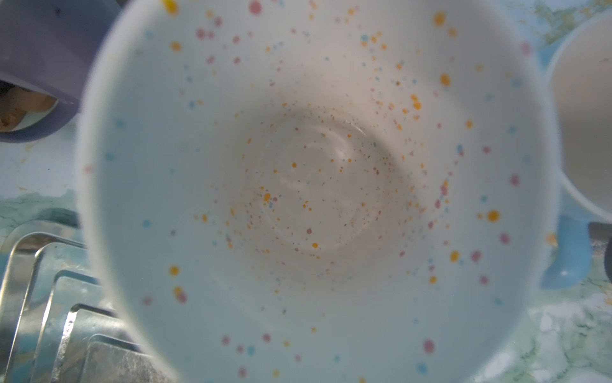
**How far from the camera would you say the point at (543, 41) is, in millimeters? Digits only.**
197

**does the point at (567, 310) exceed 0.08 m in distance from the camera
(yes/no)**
Yes

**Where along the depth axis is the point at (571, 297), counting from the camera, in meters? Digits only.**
0.190

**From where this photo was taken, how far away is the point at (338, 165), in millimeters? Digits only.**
124

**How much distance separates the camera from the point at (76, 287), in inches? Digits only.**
7.6

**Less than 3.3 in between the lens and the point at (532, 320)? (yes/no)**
No

